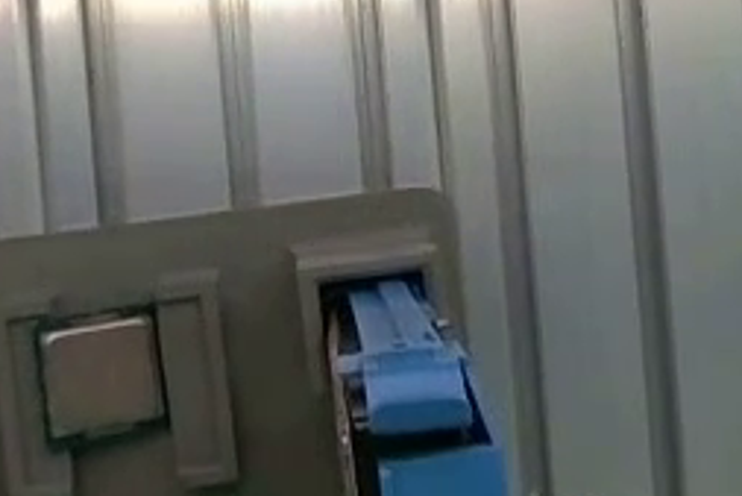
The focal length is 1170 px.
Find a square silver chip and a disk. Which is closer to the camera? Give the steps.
Square silver chip: at (98, 380), depth ≈ 32.9 cm
Disk: at (423, 476), depth ≈ 18.9 cm
Comparison: 18.9 < 32.9
Answer: disk
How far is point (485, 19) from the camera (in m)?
0.35
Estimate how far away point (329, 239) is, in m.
0.34
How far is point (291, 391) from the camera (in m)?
0.34
